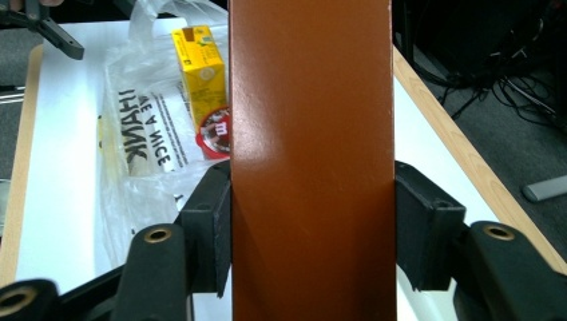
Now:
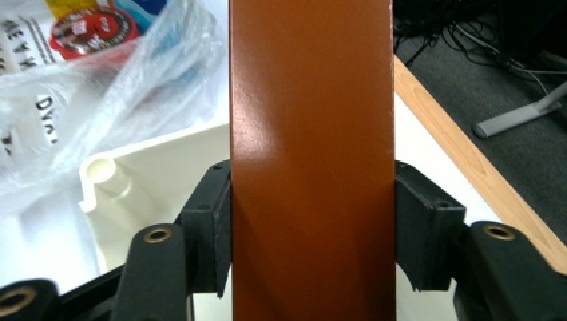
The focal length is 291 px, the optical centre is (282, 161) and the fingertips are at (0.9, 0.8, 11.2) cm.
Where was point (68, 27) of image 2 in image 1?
[212, 127]
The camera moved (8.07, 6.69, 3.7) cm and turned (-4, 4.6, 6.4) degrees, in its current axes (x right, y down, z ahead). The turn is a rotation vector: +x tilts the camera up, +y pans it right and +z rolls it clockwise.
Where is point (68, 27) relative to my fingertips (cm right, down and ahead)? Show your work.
In image 1: (212, 127)
Lens distortion: small
With the camera's turn undone = (212, 127) rotated by (4, -4.6, -6.4) degrees = (181, 115)
Shift in x = 181 − 68 = 113 px
Pixels from centre = 181 − 282 = -101 px
Depth = (focal length × move right − pixels from centre × move ahead) ÷ shift = (291 × 8.07 − (-101) × 3.7) ÷ 113 = (2348.37 − (-373.7)) ÷ 113 = 2722.07 ÷ 113 = 24.1 cm
Right of the camera ≈ -17.9 cm
Down from the camera ≈ -11.2 cm
From the fingertips = (right, down, depth) − fingertips = (-17.9, -11.2, 24.1) − (0.9, 0.8, 11.2) = (-18.8, -12.0, 12.9) cm
If I closed now, would that point be between the fingertips? no
